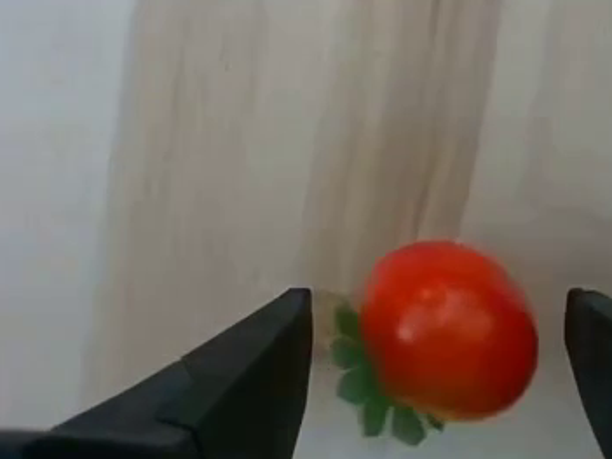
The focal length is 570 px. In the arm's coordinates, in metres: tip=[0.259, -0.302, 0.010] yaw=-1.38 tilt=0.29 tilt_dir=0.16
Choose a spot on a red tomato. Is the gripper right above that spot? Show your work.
Red tomato: pixel (448, 328)
Going straight down, the gripper lands at: (442, 311)
Gap right in the image ~ -0.001 m
Gap up in the image ~ 0.001 m
Image right, in the arm's axes = (cos(yaw), sin(yaw)) = (cos(-1.38), sin(-1.38)) = (0.190, -0.982)
Image up, in the arm's axes = (-sin(yaw), cos(yaw)) = (0.982, 0.190)
Move = gap right * image right + gap up * image up = -0.001 * (0.190, -0.982) + 0.001 * (0.982, 0.190) = (0.001, 0.001) m
New position = tip + move = (0.259, -0.302) + (0.001, 0.001) = (0.260, -0.301) m
Length of the move = sqrt(0.001**2 + 0.001**2) = 0.001 m
Lined up (within 0.02 m)? 0.001 < 0.02, so yes
